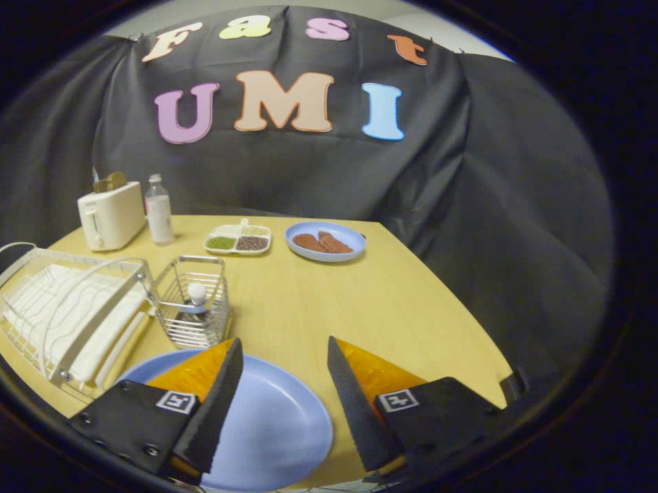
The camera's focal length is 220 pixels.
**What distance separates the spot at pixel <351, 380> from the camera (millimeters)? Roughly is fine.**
~90 mm

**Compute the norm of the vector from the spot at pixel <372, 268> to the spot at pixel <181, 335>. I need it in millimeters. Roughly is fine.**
~410 mm

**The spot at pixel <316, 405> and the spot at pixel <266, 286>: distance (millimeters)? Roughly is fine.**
~262 mm

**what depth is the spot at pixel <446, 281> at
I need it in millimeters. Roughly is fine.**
~919 mm

